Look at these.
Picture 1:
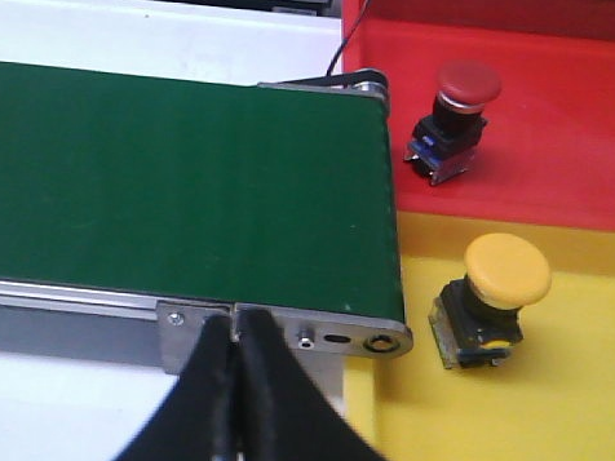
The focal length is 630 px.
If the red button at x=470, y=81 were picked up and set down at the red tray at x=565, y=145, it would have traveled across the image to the right.
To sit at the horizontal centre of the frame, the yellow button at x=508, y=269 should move left.
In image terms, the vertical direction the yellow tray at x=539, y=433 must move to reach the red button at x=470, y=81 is up.
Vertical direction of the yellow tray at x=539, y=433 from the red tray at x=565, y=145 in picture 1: down
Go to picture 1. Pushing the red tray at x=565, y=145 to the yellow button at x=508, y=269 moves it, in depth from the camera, closer
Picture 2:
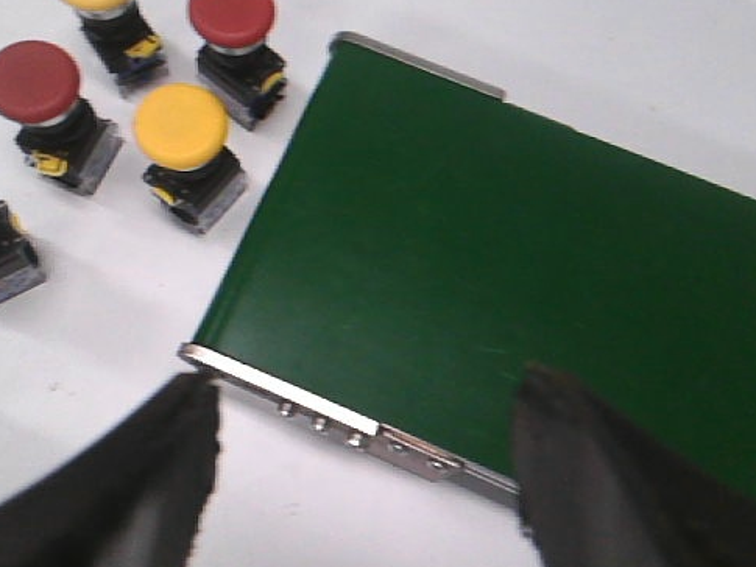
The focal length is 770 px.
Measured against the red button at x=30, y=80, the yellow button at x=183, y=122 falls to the right in the image.
